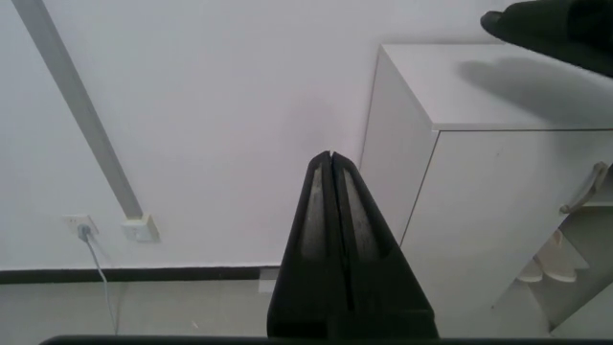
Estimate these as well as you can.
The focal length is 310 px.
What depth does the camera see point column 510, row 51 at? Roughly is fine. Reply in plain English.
Point column 510, row 51 sits 0.48 m from the camera.
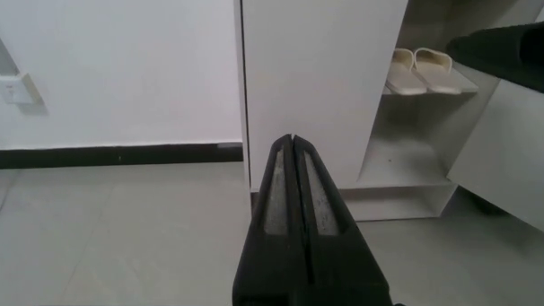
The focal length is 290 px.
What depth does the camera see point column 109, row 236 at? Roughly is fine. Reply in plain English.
Point column 109, row 236 sits 0.69 m from the camera.
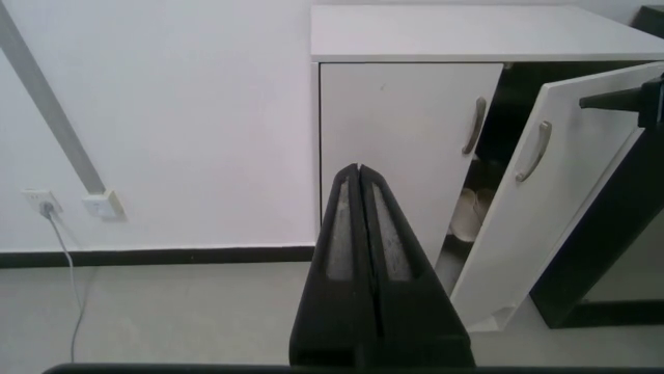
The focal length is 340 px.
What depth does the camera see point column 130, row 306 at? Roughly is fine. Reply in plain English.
Point column 130, row 306 sits 0.94 m from the camera.
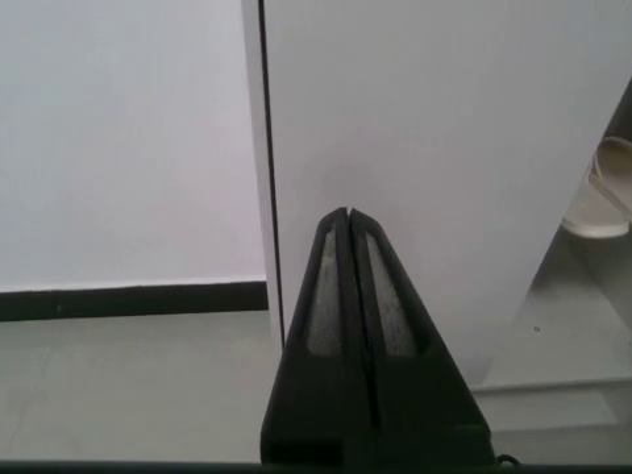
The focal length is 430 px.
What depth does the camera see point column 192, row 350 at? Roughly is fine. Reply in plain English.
Point column 192, row 350 sits 0.69 m from the camera.
